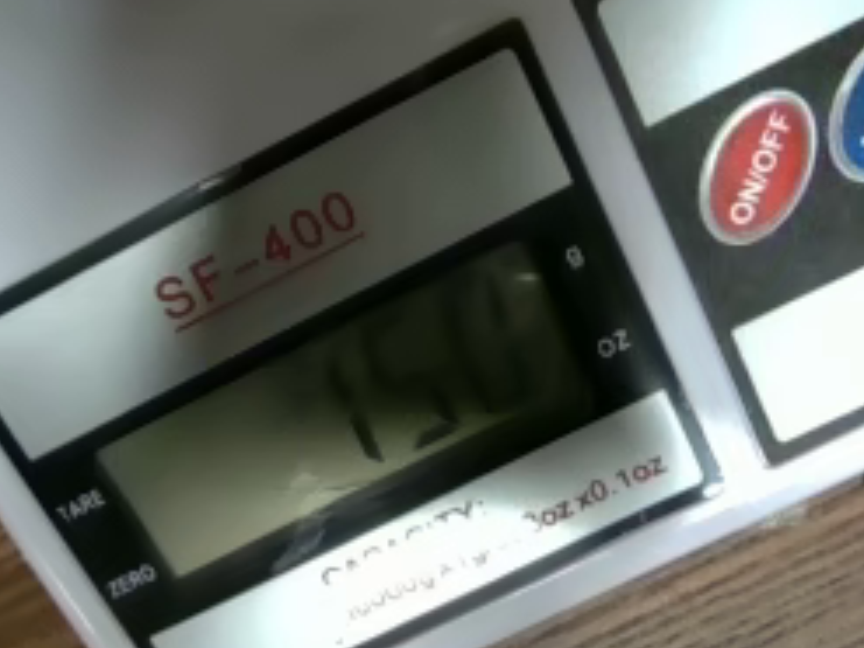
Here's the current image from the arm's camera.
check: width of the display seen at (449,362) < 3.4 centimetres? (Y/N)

Y

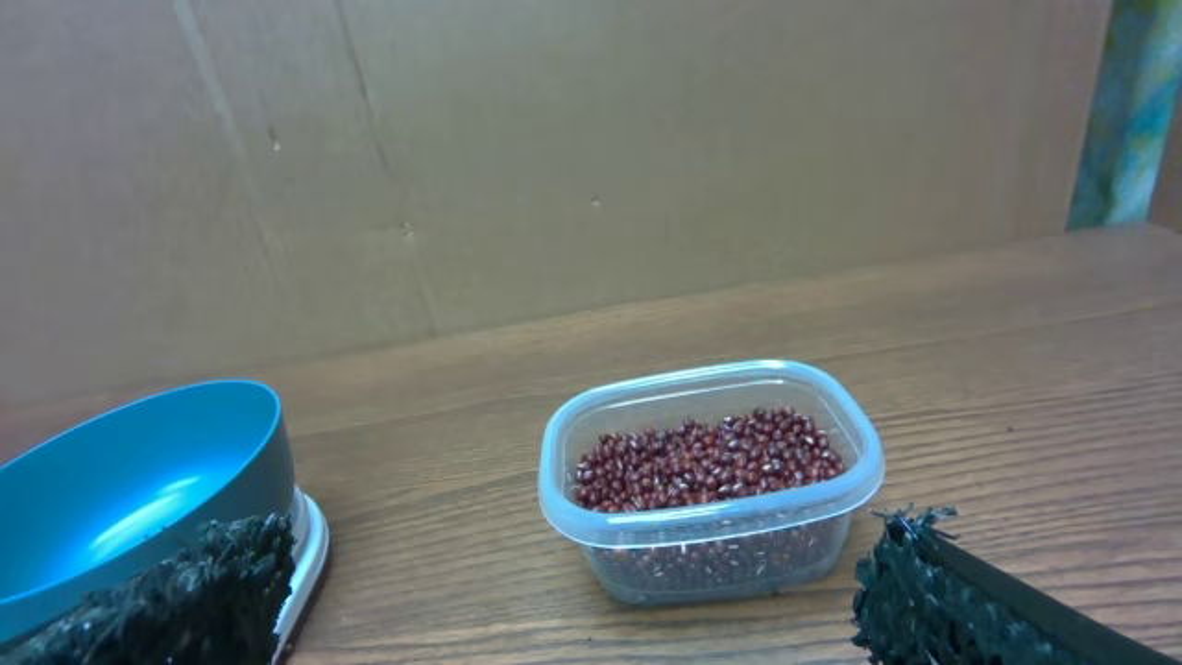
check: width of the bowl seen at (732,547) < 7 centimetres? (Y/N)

N

